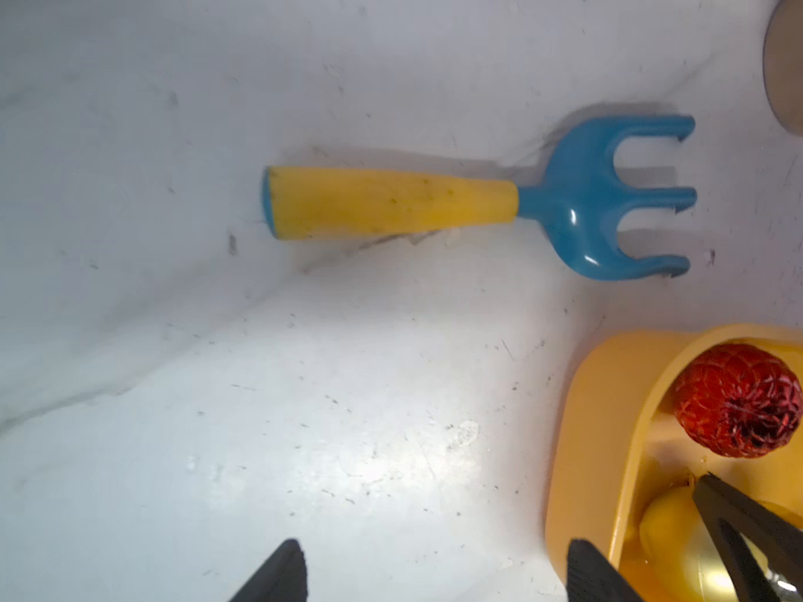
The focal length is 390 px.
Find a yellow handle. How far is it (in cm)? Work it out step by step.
Location: (321, 202)
Opposite edges: (264, 203), (518, 203)
Apparent span = 518 − 264 = 254 px
Real span ≈ 10.0 cm
Distance from the camera = focal length × real span / apparent span = 390 × 10.0 / 254 = 15.4 cm
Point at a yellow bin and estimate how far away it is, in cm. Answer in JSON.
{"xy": [627, 453], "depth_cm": 15.3}
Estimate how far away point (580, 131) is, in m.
0.182
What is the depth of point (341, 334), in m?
0.177
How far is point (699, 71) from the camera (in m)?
0.207
